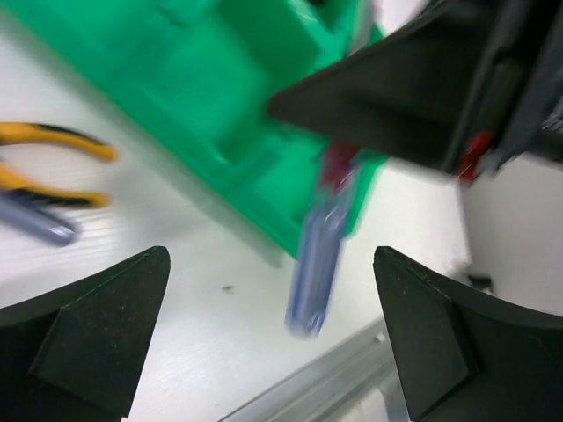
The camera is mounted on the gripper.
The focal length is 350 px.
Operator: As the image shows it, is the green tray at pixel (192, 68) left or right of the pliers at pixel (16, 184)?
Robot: Right
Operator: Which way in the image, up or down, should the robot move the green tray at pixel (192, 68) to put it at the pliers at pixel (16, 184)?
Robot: Down
